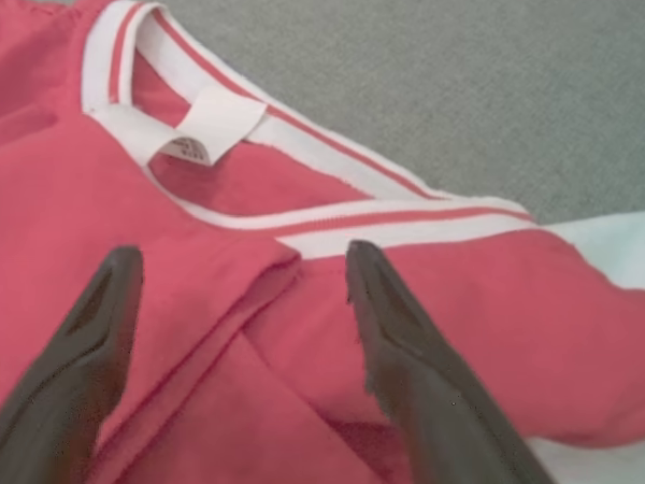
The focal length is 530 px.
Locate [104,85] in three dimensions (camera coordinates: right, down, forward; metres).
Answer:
(-0.069, -0.050, 0.158)

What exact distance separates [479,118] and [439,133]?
0.022 metres

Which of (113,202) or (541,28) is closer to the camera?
(113,202)

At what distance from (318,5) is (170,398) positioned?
0.208 meters

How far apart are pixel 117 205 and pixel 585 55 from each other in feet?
0.759

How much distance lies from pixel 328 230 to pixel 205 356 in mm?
50

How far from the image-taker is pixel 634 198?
216 mm

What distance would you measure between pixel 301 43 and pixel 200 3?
55 mm

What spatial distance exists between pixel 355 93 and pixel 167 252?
122 mm

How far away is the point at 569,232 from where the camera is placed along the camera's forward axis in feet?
0.611

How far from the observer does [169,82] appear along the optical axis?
0.184 metres

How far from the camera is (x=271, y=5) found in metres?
0.245

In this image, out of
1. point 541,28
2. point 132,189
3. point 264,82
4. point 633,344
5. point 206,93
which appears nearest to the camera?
point 633,344

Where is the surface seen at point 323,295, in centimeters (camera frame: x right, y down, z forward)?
(0.0, 1.3, 12.9)

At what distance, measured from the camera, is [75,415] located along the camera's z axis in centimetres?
6.9

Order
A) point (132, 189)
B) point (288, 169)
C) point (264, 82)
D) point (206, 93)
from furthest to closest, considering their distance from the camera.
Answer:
point (264, 82) > point (206, 93) > point (288, 169) > point (132, 189)

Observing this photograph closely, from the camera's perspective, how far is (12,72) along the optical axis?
0.153 m

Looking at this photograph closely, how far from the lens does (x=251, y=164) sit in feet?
0.529

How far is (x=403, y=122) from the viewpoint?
0.213 m

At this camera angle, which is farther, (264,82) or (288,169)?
(264,82)

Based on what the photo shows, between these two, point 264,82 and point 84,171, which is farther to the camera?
point 264,82

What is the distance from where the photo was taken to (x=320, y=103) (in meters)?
0.211

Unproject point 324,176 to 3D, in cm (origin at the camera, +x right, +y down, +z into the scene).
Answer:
(0.0, -2.0, 16.0)
